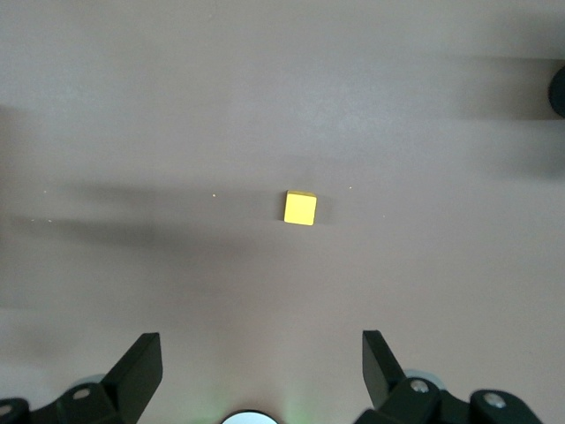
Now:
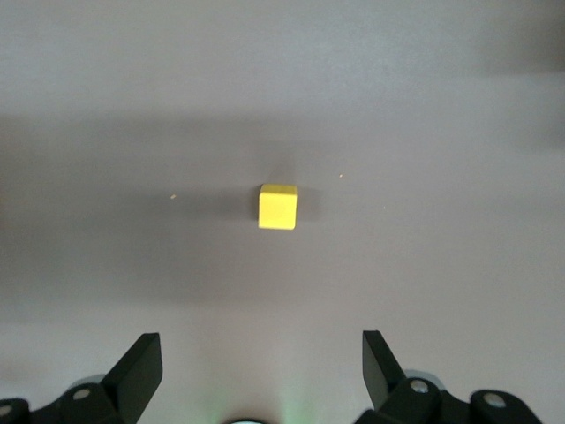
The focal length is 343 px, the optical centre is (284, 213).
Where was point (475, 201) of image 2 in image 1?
[456, 216]
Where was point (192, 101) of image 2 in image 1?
[239, 120]
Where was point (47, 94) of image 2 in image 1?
[126, 107]
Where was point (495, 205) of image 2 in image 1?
[472, 220]
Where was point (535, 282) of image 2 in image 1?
[506, 289]
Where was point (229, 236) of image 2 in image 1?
[255, 232]
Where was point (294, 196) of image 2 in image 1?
[314, 198]
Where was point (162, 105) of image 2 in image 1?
[216, 122]
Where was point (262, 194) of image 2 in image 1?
[289, 194]
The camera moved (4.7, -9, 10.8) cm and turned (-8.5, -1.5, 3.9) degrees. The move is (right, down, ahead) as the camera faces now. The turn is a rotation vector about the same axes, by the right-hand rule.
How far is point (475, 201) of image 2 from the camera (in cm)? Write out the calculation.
Same point in image 1: (456, 216)
Lens distortion: small
With the camera's turn undone = (456, 216) rotated by (8.5, 1.5, -3.9) degrees = (468, 152)
Shift in y = 152 - 201 = -49 px
Pixels from centre = 152 - 213 = -61 px
Depth = (focal length · move down - pixels from centre · move ahead) / shift = (343 · (-9) - (-61) · 10.8) / (-49) = (-3087 - (-658.8)) / (-49) = -2428.2 / (-49) = 49.6 cm
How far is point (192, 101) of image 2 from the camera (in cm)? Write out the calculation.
Same point in image 1: (239, 120)
Lens distortion: small
With the camera's turn undone = (239, 120) rotated by (8.5, 1.5, -3.9) degrees = (238, 66)
Shift in x = 238 - 192 = 46 px
Pixels from centre = 238 - 284 = -46 px
Depth = (focal length · move right - pixels from centre · move ahead) / shift = (343 · 4.7 - (-46) · 10.8) / 46 = (1612.1 - (-496.8)) / 46 = 2108.9 / 46 = 45.8 cm
